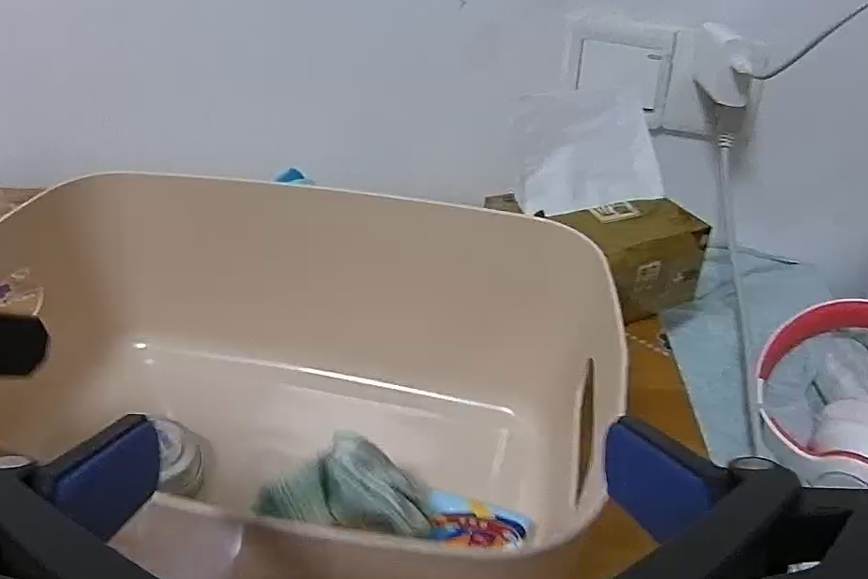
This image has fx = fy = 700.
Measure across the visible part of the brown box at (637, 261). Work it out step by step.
Physical span ≈ 8.0 cm
Endpoints: (625, 202), (649, 315)
Apparent span = √((649 − 625)² + (315 − 202)²) = 116 px
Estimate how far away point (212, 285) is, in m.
0.40
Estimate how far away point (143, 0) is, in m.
0.55
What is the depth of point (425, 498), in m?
0.30
